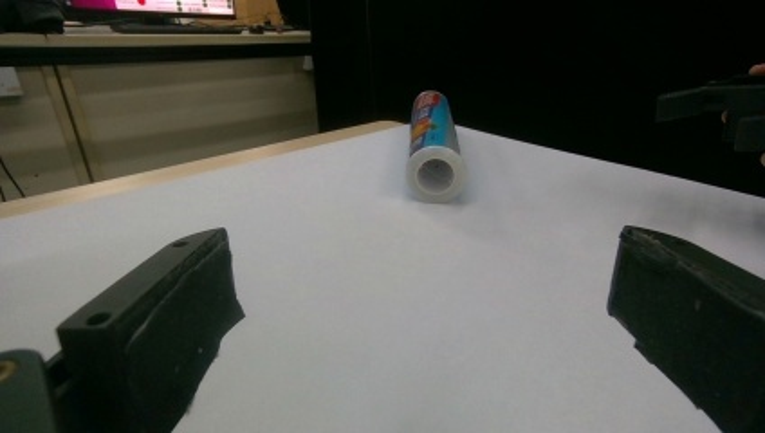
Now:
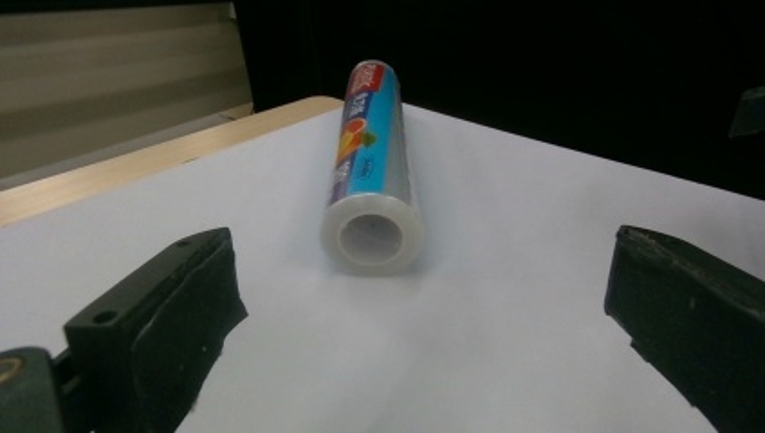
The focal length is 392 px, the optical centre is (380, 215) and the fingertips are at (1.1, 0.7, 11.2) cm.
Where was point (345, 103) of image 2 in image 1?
[413, 115]
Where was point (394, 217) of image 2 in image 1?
[450, 162]
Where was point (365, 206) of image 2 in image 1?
[432, 153]
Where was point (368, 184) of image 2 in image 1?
[435, 143]
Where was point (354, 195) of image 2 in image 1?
[426, 147]
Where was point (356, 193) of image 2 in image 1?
[427, 146]
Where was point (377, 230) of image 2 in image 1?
[439, 170]
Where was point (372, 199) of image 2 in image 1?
[437, 150]
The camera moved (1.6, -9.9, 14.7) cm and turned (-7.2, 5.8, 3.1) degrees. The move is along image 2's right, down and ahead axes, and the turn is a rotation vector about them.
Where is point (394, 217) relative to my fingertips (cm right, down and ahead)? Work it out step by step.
Same point in image 1: (450, 162)
Lens distortion: small
Corrected for the turn = (450, 162) rotated by (7.2, -5.8, -3.1) degrees = (407, 109)
Shift in y = 109 - 217 = -108 px
Pixels from centre = 109 - 215 = -106 px
Depth = (focal length * move down - pixels from centre * move ahead) / shift = (392 * (-9.9) - (-106) * 14.7) / (-108) = (-3880.8 - (-1558.2)) / (-108) = -2322.6 / (-108) = 21.5 cm
Right of the camera = (x - centre x) * depth / focal length = (394 - 380) * 21.5 / 392 = 0.8 cm
Down from the camera = (y - centre y) * depth / focal length = (217 - 215) * 21.5 / 392 = 0.1 cm
From the fingertips = (right, down, depth) - fingertips = (0.8, 0.1, 21.5) - (1.1, 0.7, 11.2) = (-0.3, -0.6, 10.3) cm
Between the fingers? no
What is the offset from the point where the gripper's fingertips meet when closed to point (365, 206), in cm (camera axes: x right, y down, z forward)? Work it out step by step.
Same point in image 1: (432, 153)
Lens distortion: small
Corrected for the turn = (432, 153) rotated by (7.2, -5.8, -3.1) degrees = (388, 100)
Shift in y = 100 - 206 = -106 px
Pixels from centre = 100 - 215 = -115 px
Depth = (focal length * move down - pixels from centre * move ahead) / shift = (392 * (-9.9) - (-115) * 14.7) / (-106) = (-3880.8 - (-1690.5)) / (-106) = -2190.3 / (-106) = 20.7 cm
Right of the camera = (x - centre x) * depth / focal length = (365 - 380) * 20.7 / 392 = -0.8 cm
Down from the camera = (y - centre y) * depth / focal length = (206 - 215) * 20.7 / 392 = -0.5 cm
From the fingertips = (right, down, depth) - fingertips = (-0.8, -0.5, 20.7) - (1.1, 0.7, 11.2) = (-1.9, -1.2, 9.5) cm
Between the fingers? no
